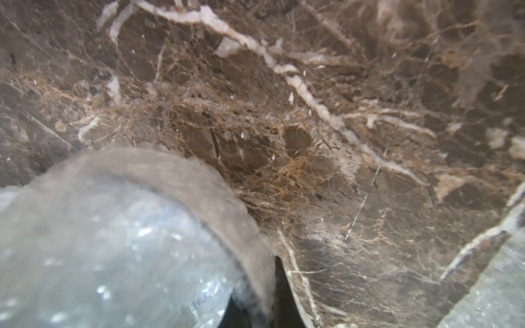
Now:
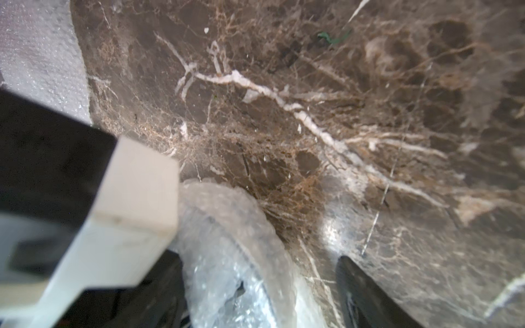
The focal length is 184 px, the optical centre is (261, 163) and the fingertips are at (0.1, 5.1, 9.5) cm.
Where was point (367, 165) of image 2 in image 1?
[362, 144]
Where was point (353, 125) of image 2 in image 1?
[354, 98]
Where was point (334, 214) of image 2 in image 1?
[321, 200]
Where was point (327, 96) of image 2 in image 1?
[329, 60]
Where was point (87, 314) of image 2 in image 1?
out of view
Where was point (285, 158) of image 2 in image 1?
[269, 135]
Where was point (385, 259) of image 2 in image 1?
[368, 241]
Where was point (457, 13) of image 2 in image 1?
out of view
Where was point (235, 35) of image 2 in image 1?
out of view
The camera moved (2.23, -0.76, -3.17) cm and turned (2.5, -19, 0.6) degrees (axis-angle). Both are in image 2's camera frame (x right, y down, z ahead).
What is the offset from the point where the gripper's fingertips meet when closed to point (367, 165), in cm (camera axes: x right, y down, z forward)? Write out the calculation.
In image 1: (362, 144)
Lens distortion: small
Without the rotation = (362, 144) rotated by (-2.5, 19, -0.6) degrees = (463, 146)
Disparity in x = 463 - 367 = 96 px
Pixels from centre = 463 - 261 = 202 px
Depth = (focal length * move right - pixels from centre * move ahead) / disparity = (184 * 2.23 - 202 * (-3.17)) / 96 = (410.32 - (-640.34)) / 96 = 1050.66 / 96 = 10.9 cm
Right of the camera = (x - centre x) * depth / focal length = (367 - 261) * 10.9 / 184 = 6.3 cm
Down from the camera = (y - centre y) * depth / focal length = (165 - 163) * 10.9 / 184 = 0.1 cm
Offset = (right, down, depth) - fingertips = (6.3, 0.1, 10.9) - (0.1, 5.1, 9.5) = (6.2, -5.0, 1.4) cm
If I closed now, would that point be between the fingertips? no
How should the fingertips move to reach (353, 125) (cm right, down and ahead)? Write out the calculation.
In image 1: (354, 98)
Lens distortion: small
Without the rotation = (354, 98) rotated by (-2.5, 19, -0.6) degrees = (447, 89)
Disparity in x = 447 - 353 = 94 px
Pixels from centre = 447 - 261 = 186 px
Depth = (focal length * move right - pixels from centre * move ahead) / disparity = (184 * 2.23 - 186 * (-3.17)) / 94 = (410.32 - (-589.62)) / 94 = 999.94 / 94 = 10.6 cm
Right of the camera ~ 5.3 cm
Down from the camera ~ -2.0 cm
Offset = (right, down, depth) - fingertips = (5.3, -2.0, 10.6) - (0.1, 5.1, 9.5) = (5.2, -7.1, 1.1) cm
If I closed now, would that point be between the fingertips? no
